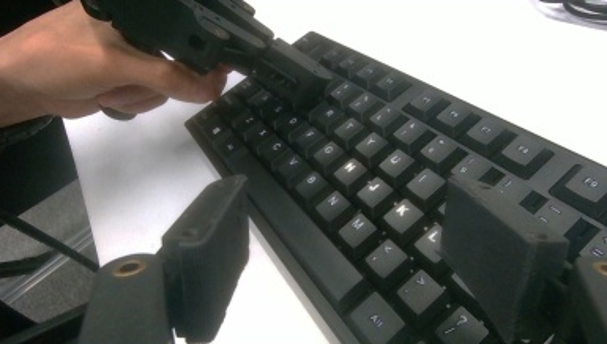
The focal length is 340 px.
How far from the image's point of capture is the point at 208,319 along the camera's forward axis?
0.07 meters

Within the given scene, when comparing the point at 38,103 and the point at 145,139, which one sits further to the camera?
the point at 145,139

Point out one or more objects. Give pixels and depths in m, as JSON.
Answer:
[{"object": "keyboard", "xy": [421, 144], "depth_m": 0.172}]

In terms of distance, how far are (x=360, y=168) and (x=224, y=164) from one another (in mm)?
92

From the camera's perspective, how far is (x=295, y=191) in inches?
7.12

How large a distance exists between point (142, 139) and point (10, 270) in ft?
3.87

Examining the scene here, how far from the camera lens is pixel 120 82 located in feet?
0.65

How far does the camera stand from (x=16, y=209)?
1.16 metres

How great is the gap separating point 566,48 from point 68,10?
29.1 centimetres

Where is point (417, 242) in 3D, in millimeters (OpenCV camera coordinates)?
(47, 29, 140)

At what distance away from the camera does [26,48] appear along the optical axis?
19.2 cm

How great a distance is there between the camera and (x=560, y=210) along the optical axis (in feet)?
0.42

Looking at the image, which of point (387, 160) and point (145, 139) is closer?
point (387, 160)

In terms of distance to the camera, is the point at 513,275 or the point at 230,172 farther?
the point at 230,172

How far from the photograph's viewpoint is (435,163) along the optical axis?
159 mm

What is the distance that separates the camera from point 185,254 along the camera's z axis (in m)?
0.07

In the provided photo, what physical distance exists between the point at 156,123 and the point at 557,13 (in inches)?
12.41

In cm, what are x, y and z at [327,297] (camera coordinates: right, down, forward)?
(1.0, 5.3, 14.5)
